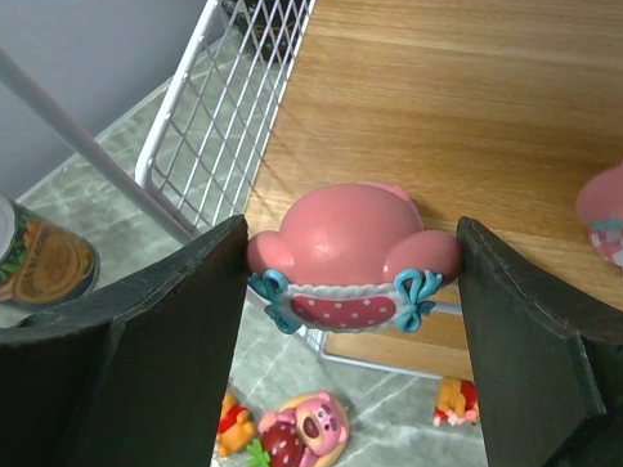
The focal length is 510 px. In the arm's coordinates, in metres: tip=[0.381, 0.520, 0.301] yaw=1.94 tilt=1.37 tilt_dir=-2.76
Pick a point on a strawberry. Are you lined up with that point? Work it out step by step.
Strawberry: pixel (276, 452)
Going straight down, the gripper lands at: (352, 229)
Gap right in the image ≈ -0.072 m
Gap up in the image ≈ -0.064 m
Image right, in the arm's axes = (cos(yaw), sin(yaw)) = (cos(1.94), sin(1.94)) = (-0.361, 0.933)
Image up, in the arm's axes = (-sin(yaw), cos(yaw)) = (-0.933, -0.361)
Move = gap right * image right + gap up * image up = -0.072 * (-0.361, 0.933) + (-0.064) * (-0.933, -0.361) = (0.086, -0.044) m
New position = tip + move = (0.381, 0.520) + (0.086, -0.044) = (0.467, 0.476) m
Distance to move = sqrt(0.086^2 + (-0.044)^2) = 0.097 m
Lined up (within 0.02 m)? 0.097 >= 0.02, so no
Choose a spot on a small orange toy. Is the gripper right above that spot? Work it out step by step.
Small orange toy: pixel (456, 407)
Going straight down, the gripper lands at: (352, 229)
Gap right in the image ≈ 0.047 m
Gap up in the image ≈ -0.036 m
Image right, in the arm's axes = (cos(yaw), sin(yaw)) = (cos(1.94), sin(1.94)) = (-0.361, 0.933)
Image up, in the arm's axes = (-sin(yaw), cos(yaw)) = (-0.933, -0.361)
Move = gap right * image right + gap up * image up = 0.047 * (-0.361, 0.933) + (-0.036) * (-0.933, -0.361) = (0.017, 0.057) m
New position = tip + move = (0.381, 0.520) + (0.017, 0.057) = (0.398, 0.577) m
Distance to move = sqrt(0.017^2 + 0.057^2) = 0.059 m
Lined up (within 0.02 m)? 0.059 >= 0.02, so no
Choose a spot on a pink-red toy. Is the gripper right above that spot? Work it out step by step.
Pink-red toy: pixel (350, 265)
Going straight down, the gripper lands at: (352, 229)
Gap right in the image ≈ 0.003 m
Gap up in the image ≈ -0.018 m
Image right, in the arm's axes = (cos(yaw), sin(yaw)) = (cos(1.94), sin(1.94)) = (-0.361, 0.933)
Image up, in the arm's axes = (-sin(yaw), cos(yaw)) = (-0.933, -0.361)
Move = gap right * image right + gap up * image up = 0.003 * (-0.361, 0.933) + (-0.018) * (-0.933, -0.361) = (0.016, 0.009) m
New position = tip + move = (0.381, 0.520) + (0.016, 0.009) = (0.397, 0.529) m
Distance to move = sqrt(0.016^2 + 0.009^2) = 0.018 m
Lined up (within 0.02 m)? 0.018 < 0.02, so yes
